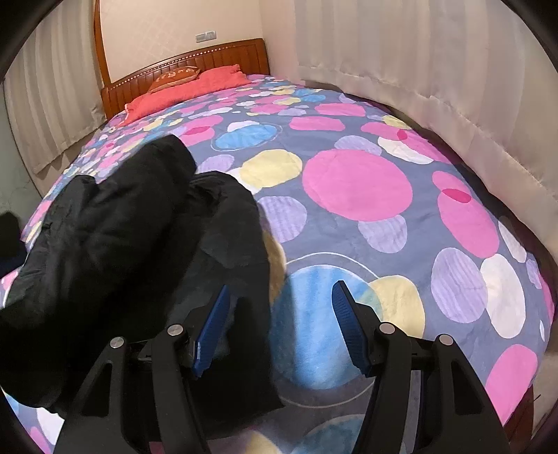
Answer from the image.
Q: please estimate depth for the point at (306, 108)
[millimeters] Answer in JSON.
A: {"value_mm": 571}
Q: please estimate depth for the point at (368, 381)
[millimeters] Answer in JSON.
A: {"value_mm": 130}
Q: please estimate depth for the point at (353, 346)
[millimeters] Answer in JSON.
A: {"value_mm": 78}
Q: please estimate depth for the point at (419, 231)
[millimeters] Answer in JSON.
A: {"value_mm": 220}
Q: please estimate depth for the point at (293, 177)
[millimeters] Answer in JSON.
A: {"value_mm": 308}
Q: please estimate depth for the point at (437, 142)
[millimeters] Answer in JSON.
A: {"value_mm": 367}
